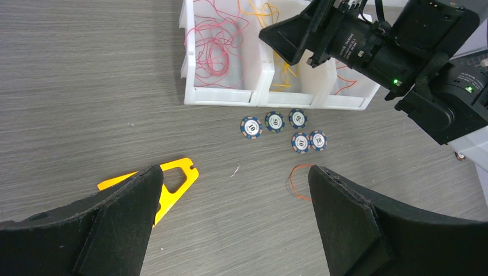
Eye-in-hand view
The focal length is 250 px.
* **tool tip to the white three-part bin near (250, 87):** 11.5 inches
